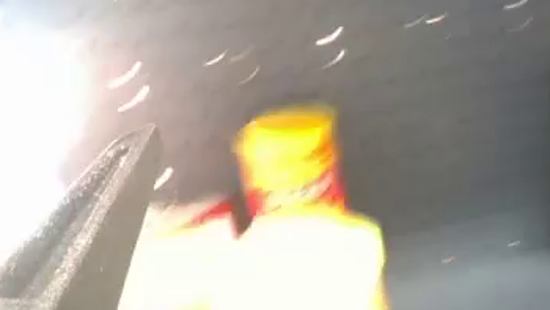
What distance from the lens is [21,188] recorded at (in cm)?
45.3

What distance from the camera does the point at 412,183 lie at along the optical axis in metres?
0.49

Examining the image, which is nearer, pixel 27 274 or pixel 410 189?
pixel 27 274

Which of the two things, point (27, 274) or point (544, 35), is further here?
point (544, 35)

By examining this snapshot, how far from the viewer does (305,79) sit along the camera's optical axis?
446 millimetres

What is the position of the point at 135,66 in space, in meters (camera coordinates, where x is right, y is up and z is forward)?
(-0.111, 0.070, 0.429)

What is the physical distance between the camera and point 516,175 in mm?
504

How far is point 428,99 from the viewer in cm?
46.7

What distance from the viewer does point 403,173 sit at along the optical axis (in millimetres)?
489

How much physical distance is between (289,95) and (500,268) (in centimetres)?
28.9

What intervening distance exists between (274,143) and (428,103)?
0.519 ft

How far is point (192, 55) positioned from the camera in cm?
43.0

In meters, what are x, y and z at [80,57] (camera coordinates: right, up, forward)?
(-0.151, 0.076, 0.421)

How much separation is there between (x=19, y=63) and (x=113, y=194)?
0.37 metres

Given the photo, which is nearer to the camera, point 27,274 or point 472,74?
point 27,274

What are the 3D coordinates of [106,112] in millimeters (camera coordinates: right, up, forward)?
(-138, 34, 439)

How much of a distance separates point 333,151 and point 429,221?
0.486 feet

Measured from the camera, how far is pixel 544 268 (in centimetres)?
50.6

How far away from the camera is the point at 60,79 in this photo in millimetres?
425

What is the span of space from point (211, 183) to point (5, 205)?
0.572 ft

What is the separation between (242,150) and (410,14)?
0.19 meters
